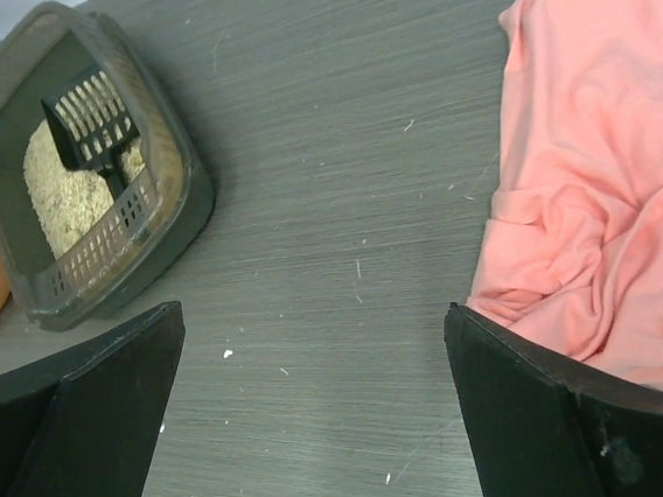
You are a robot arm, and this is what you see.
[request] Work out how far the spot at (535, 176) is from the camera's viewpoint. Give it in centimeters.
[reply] 31.0 centimeters
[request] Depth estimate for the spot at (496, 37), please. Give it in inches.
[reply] 15.8 inches
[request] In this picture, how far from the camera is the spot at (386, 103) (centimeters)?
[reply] 42.9 centimeters
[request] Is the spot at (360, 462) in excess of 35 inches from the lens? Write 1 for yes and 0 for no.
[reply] 0
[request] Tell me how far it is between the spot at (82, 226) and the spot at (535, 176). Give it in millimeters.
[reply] 487 millimeters
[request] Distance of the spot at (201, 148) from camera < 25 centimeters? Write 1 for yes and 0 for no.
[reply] 0
